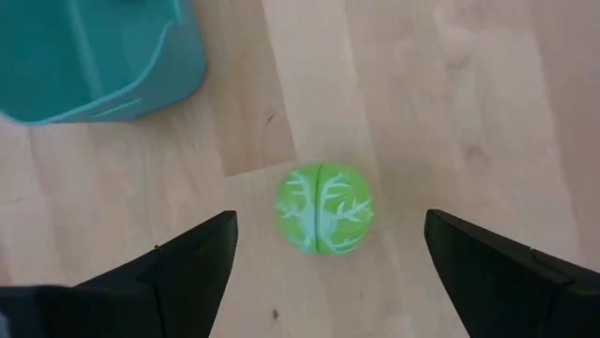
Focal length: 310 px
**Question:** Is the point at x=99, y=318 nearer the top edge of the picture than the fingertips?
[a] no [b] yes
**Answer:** a

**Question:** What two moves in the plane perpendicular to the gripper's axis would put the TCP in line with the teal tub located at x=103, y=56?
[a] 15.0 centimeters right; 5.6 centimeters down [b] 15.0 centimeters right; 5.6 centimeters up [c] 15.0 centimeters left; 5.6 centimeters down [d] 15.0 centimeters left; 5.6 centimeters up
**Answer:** d

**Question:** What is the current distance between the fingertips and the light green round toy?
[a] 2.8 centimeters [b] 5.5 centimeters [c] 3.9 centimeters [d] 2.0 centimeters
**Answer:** c

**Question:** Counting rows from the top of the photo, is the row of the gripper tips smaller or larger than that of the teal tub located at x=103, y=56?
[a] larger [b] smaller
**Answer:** a

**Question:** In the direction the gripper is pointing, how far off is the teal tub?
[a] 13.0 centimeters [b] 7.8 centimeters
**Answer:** a

